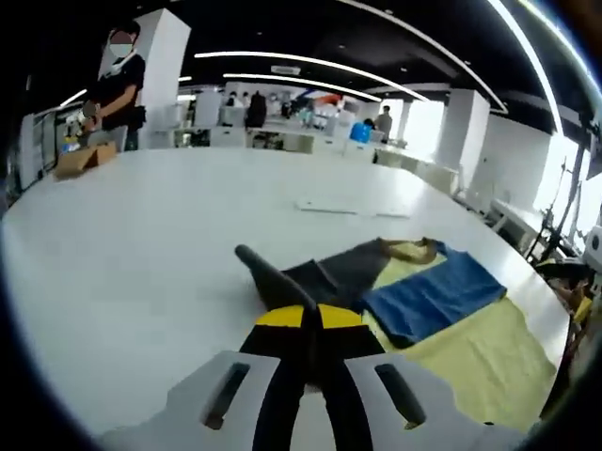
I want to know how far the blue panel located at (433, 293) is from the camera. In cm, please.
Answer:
Approximately 23.0 cm
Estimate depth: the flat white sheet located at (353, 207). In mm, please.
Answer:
Approximately 458 mm
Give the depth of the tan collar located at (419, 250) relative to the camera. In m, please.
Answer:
Approximately 0.327 m
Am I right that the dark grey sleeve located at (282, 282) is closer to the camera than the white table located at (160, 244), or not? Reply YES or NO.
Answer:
YES
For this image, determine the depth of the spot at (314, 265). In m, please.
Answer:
Approximately 0.256 m
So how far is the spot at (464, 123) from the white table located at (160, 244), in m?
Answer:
Approximately 4.742 m
